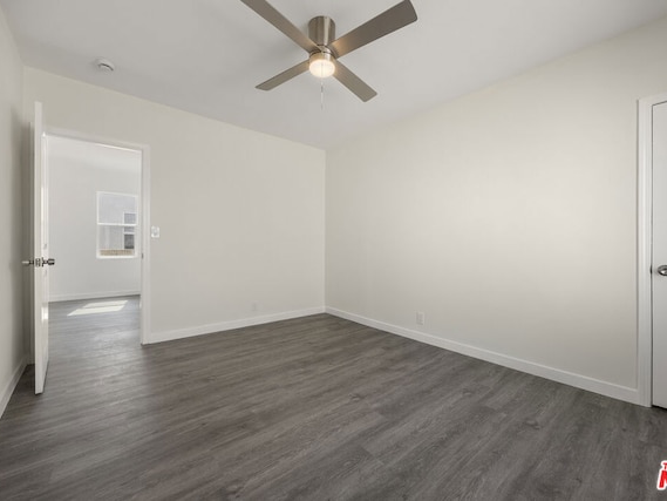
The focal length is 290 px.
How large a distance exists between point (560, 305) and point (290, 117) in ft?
11.3

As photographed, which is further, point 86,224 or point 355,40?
point 86,224

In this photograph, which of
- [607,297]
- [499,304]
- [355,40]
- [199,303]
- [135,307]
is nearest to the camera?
[355,40]

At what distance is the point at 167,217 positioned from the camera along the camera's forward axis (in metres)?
3.48

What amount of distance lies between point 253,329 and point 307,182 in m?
2.36

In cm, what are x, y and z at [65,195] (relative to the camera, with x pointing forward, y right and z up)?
(583, -526, 108)

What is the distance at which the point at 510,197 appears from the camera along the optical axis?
272 centimetres

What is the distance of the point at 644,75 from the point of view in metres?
2.04

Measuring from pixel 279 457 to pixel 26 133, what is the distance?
11.4 ft

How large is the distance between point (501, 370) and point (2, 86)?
14.6ft

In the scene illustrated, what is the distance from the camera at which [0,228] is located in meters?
2.01

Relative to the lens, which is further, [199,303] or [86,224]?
[86,224]

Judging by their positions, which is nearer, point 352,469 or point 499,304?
point 352,469

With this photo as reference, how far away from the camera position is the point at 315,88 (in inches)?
115

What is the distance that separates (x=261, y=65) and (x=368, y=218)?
2.26 meters

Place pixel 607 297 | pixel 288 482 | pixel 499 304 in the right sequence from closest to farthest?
pixel 288 482 → pixel 607 297 → pixel 499 304

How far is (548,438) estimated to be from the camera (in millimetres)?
1717

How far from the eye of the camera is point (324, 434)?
1.75 m

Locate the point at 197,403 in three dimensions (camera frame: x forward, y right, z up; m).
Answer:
(2.10, -0.97, -1.08)

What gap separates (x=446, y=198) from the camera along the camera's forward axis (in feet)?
10.6

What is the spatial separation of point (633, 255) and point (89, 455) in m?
3.67

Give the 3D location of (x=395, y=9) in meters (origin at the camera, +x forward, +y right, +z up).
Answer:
(1.55, 0.33, 1.28)

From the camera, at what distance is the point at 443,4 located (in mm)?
1856
